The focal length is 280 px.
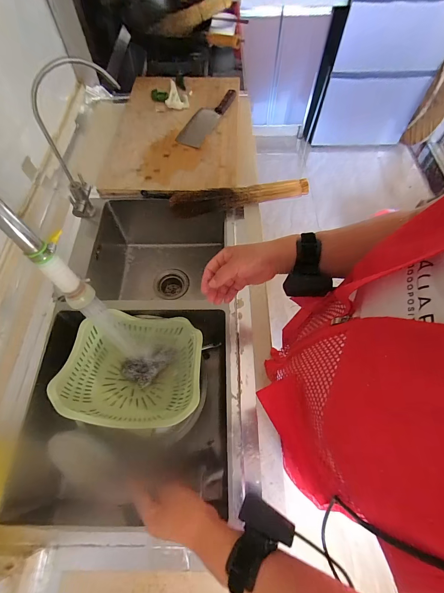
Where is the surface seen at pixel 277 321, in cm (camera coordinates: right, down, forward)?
(30.8, 13.8, 156.1)

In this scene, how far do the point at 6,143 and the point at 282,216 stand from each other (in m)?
1.641

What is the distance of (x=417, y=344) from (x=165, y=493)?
0.376 metres

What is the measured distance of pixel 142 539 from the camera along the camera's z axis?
42.2 cm

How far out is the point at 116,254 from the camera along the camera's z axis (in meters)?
0.928

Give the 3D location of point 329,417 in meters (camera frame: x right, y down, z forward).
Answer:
(0.107, 0.121, 0.278)

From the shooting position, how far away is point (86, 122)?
95.4 centimetres

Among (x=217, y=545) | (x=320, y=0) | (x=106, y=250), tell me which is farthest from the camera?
(x=320, y=0)

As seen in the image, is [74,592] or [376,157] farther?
[376,157]

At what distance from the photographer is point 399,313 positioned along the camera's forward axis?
256 mm

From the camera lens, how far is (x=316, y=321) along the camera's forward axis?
16.84 inches

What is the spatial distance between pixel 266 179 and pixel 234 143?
1.432m

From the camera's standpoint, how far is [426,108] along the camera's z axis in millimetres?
1972

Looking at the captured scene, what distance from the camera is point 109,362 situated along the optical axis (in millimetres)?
592

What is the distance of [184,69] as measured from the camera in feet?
4.402

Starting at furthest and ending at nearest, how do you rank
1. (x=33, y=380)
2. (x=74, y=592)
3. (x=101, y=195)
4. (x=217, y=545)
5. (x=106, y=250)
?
(x=106, y=250) → (x=101, y=195) → (x=33, y=380) → (x=74, y=592) → (x=217, y=545)

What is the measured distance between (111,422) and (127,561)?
0.675 feet

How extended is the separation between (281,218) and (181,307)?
160.2 cm

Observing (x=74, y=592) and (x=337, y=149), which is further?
(x=337, y=149)

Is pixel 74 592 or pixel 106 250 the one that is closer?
pixel 74 592

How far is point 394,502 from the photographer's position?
0.199 metres

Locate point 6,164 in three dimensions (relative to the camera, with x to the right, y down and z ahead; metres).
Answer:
(-0.538, -0.329, 0.696)

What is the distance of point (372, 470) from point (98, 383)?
0.494m
